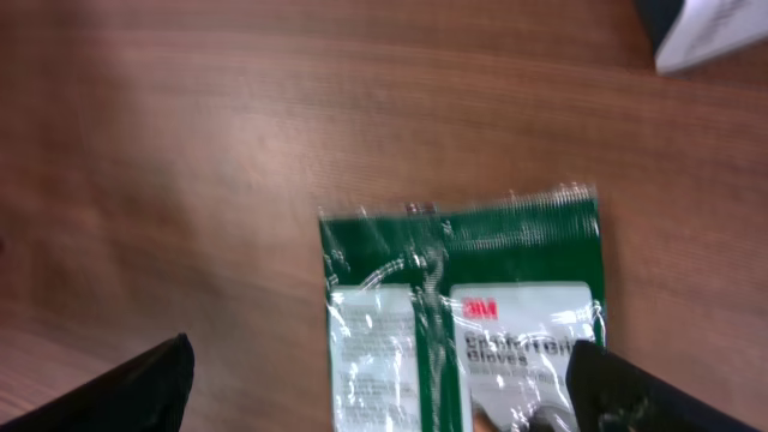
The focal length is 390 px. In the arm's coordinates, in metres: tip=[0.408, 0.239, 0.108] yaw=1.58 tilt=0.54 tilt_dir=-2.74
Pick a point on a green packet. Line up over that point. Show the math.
Green packet: pixel (465, 288)
Where the gripper would land: (426, 298)
Error right in the picture ≈ 0.019 m
Error up in the picture ≈ 0.006 m
Picture right, in the arm's axes = (cos(yaw), sin(yaw)) = (cos(1.58), sin(1.58)) = (-0.009, 1.000)
Picture up, in the arm's axes = (-sin(yaw), cos(yaw)) = (-1.000, -0.009)
Move = error right × picture right + error up × picture up = 0.019 × (-0.009, 1.000) + 0.006 × (-1.000, -0.009) = (-0.006, 0.019) m
Target = tip + move = (0.408, 0.239) + (-0.006, 0.019) = (0.402, 0.258) m
Length of the move = √((-0.006)² + 0.019²) = 0.01992 m
Lined up to begin with (within 0.02 m)? 0.01992 < 0.02, so yes
